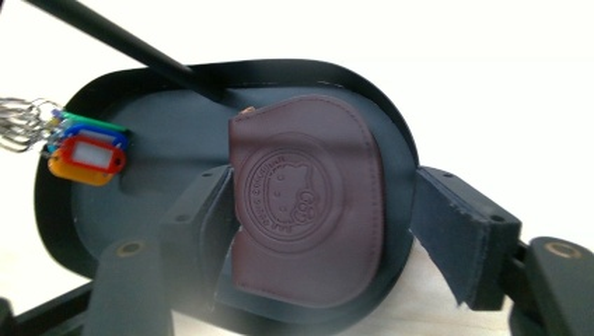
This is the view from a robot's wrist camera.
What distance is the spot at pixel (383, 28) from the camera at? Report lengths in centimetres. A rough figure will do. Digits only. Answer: 19
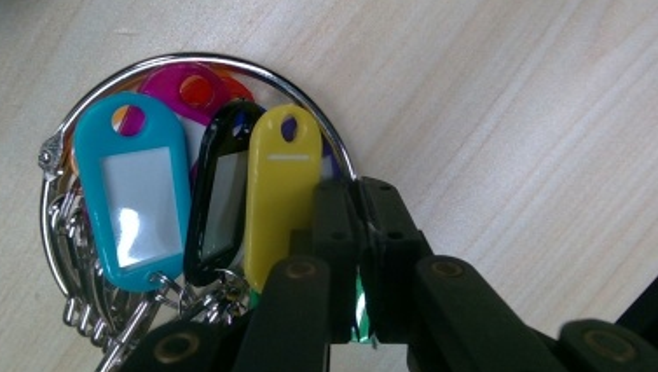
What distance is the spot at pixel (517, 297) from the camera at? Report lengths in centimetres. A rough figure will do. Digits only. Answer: 13
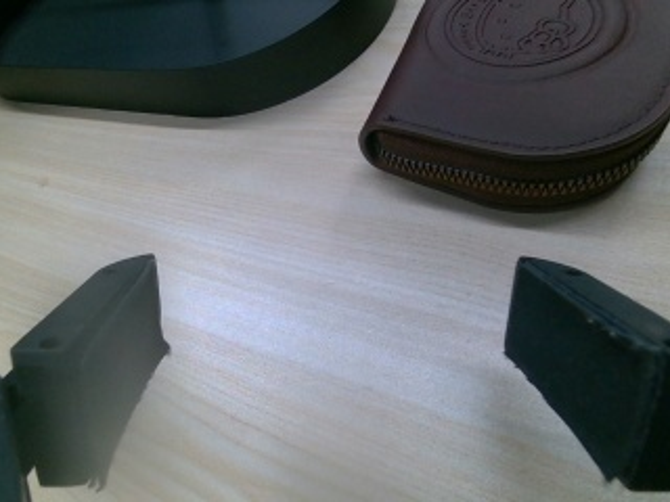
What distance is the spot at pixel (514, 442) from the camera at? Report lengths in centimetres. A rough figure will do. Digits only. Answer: 12
